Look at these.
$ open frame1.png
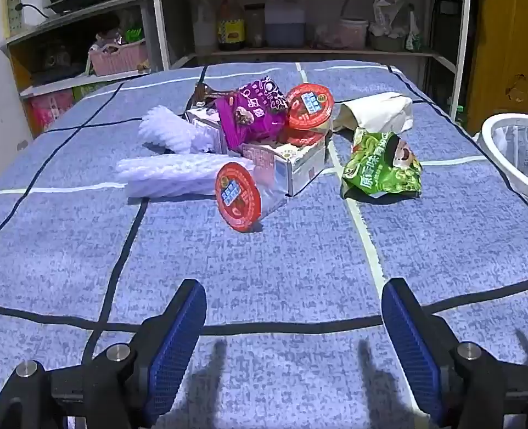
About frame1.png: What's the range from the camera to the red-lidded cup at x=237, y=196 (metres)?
Approx. 0.232m.
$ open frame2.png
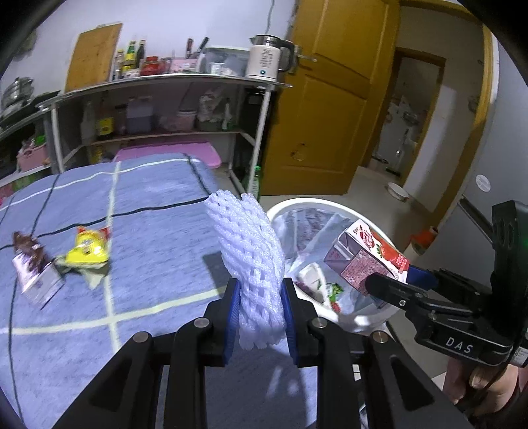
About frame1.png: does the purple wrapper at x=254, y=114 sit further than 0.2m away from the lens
Yes.
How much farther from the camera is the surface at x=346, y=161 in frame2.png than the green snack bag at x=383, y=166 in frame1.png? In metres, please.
1.140m.
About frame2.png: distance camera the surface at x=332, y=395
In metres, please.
Approx. 0.041m.
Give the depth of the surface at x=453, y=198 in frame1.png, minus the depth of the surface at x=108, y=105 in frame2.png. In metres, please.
-0.462m.
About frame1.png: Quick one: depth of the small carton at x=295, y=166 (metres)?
Approx. 0.255m.
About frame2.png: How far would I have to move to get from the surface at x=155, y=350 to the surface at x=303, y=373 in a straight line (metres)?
Approx. 0.133m.
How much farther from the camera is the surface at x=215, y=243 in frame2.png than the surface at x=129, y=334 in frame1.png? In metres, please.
0.057m.
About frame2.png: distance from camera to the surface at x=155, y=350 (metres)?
Approx. 0.061m.
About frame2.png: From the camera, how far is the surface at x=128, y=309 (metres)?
Approx. 0.150m.
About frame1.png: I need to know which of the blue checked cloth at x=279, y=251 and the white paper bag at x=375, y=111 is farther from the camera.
The white paper bag.
